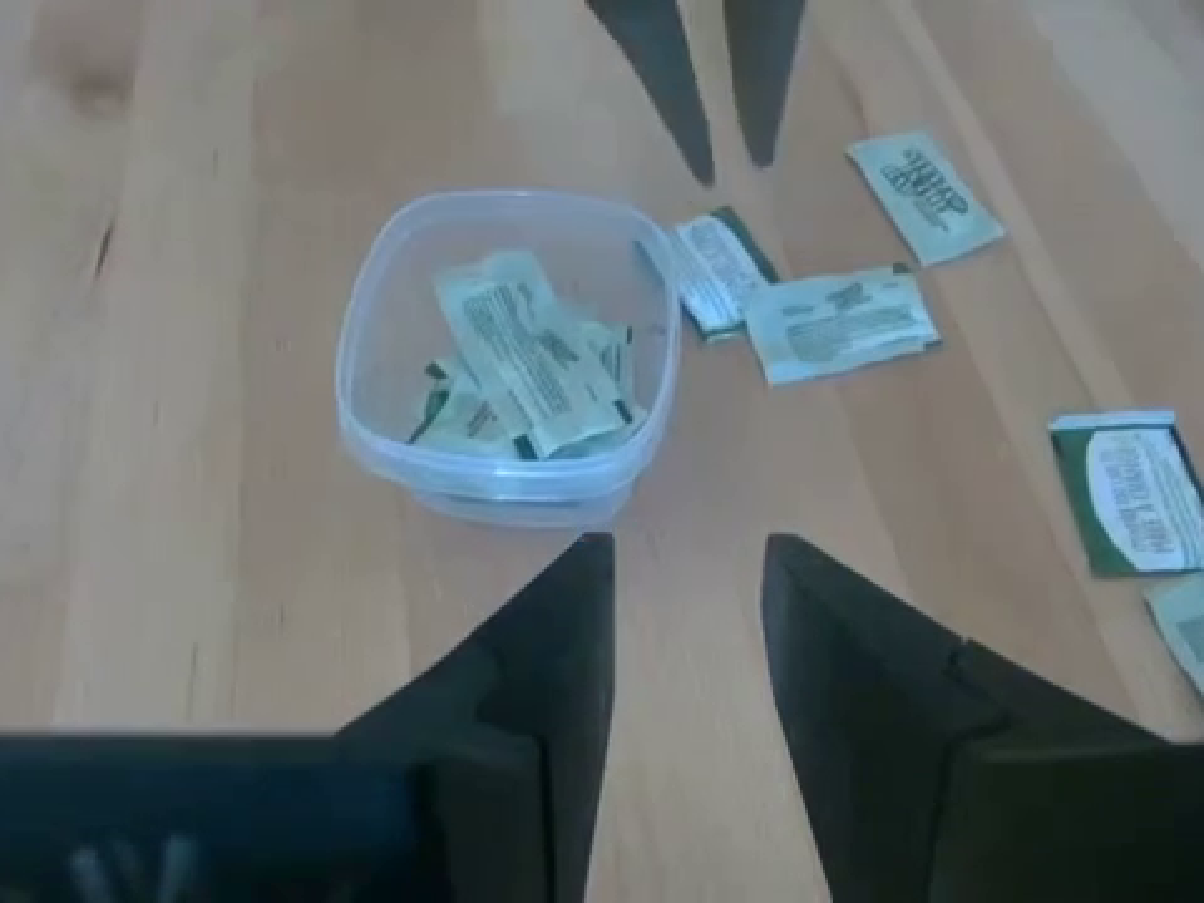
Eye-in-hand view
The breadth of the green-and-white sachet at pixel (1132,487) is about 4.0 cm.
